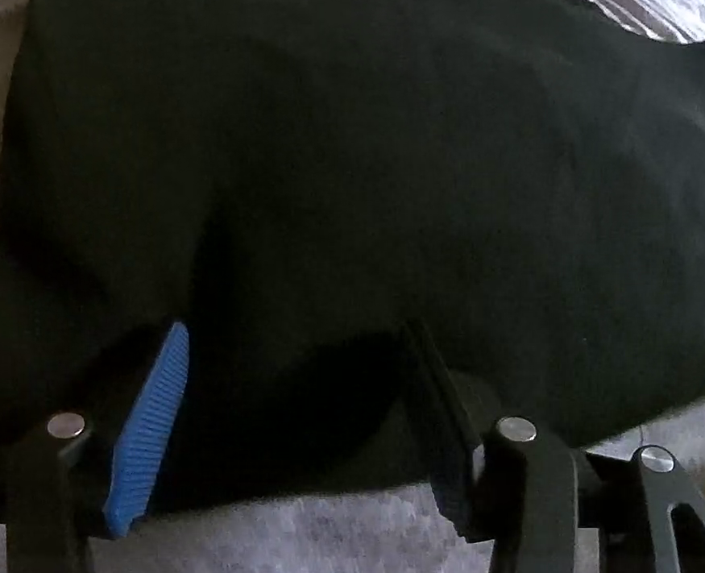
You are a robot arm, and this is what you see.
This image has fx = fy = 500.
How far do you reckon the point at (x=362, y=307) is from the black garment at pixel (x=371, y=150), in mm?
50mm
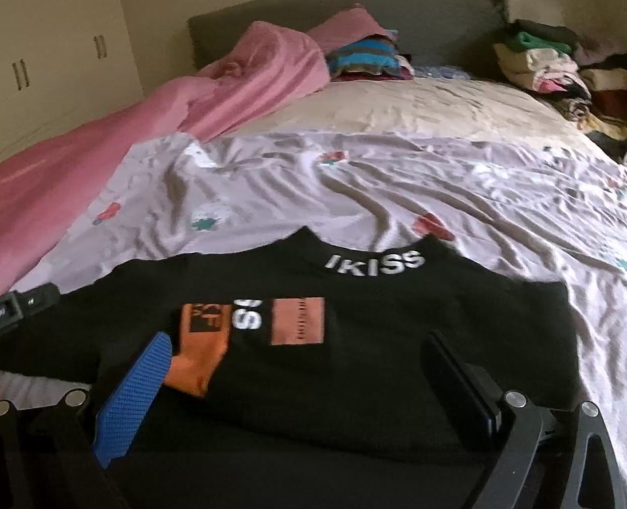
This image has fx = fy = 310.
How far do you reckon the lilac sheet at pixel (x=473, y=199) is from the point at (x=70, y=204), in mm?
705mm
